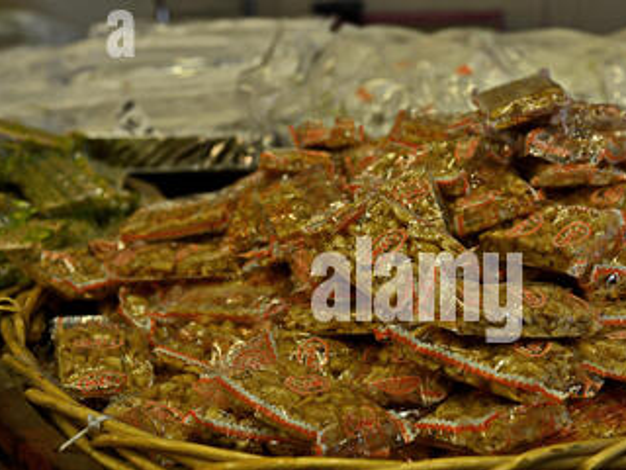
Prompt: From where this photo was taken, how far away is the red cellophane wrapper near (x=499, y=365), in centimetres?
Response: 54.9 cm

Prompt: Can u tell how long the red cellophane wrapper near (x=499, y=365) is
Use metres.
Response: 0.130 m

